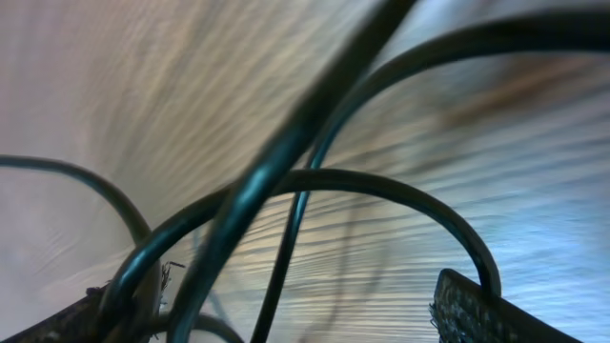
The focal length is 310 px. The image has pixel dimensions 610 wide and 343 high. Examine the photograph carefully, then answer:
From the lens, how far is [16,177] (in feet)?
1.317

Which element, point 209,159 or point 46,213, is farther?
point 46,213

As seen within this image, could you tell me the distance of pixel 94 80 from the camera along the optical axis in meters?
0.229

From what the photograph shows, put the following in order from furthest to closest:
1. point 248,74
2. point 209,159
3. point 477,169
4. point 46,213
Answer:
1. point 46,213
2. point 209,159
3. point 248,74
4. point 477,169

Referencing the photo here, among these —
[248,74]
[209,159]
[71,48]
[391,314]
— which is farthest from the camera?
[71,48]

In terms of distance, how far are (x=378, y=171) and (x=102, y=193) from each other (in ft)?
0.913

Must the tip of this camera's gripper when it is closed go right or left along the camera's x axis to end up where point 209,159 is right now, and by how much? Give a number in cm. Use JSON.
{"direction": "left", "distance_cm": 6.1}

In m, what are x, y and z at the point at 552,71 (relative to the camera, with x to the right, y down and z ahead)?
(0.084, -0.033, 0.103)

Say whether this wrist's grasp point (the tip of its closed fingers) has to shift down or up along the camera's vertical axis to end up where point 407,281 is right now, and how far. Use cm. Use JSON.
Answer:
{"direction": "down", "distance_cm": 2.6}

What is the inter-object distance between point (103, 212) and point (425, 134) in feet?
1.063

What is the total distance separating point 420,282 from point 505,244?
0.048 metres

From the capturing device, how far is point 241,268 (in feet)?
0.779

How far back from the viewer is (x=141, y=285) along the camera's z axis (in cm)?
7.7

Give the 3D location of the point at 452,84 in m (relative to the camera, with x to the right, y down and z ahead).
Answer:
(0.058, -0.033, 0.119)

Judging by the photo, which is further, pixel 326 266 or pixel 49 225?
pixel 49 225

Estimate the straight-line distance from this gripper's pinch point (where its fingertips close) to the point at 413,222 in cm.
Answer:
7.9

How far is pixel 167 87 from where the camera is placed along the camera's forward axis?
19.4 cm

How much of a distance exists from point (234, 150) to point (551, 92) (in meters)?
0.153

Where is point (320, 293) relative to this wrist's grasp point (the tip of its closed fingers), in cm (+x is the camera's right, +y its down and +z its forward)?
(1.2, 4.8, 11.1)

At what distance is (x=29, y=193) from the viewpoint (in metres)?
0.403

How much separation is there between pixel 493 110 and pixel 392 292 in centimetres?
11.2

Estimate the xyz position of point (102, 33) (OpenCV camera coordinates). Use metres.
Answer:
(-0.133, -0.090, 0.203)

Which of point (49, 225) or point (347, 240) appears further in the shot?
point (49, 225)

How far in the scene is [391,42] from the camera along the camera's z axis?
12.3cm

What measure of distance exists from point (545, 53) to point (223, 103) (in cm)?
14.7

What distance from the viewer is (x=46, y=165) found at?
1.110ft

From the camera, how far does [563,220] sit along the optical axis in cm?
11.9
